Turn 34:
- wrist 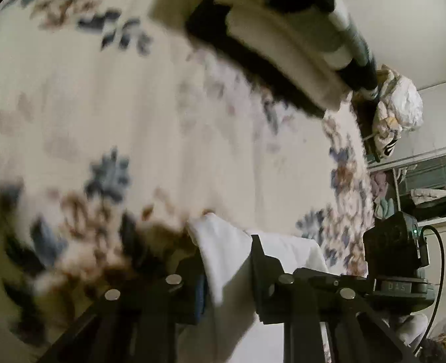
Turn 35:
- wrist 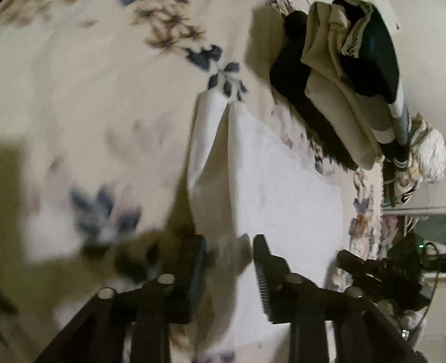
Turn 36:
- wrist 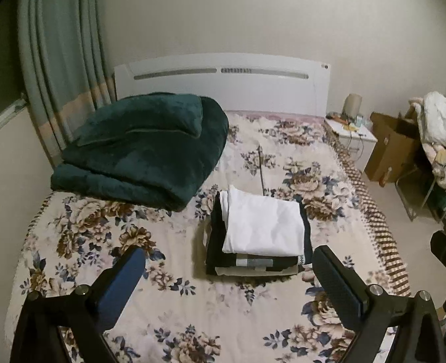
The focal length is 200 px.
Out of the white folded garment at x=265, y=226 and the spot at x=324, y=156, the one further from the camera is the spot at x=324, y=156.
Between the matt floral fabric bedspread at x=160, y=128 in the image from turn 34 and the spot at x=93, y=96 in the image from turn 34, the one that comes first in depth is the spot at x=93, y=96 in the image from turn 34.
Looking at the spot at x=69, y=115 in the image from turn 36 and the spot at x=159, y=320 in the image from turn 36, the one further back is the spot at x=69, y=115 in the image from turn 36.
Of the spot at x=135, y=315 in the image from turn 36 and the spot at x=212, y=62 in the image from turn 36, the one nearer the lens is the spot at x=135, y=315 in the image from turn 36.
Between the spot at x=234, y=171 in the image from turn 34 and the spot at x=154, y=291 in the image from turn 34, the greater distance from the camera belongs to the spot at x=234, y=171 in the image from turn 34.
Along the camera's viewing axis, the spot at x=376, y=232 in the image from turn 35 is 486 millimetres out.
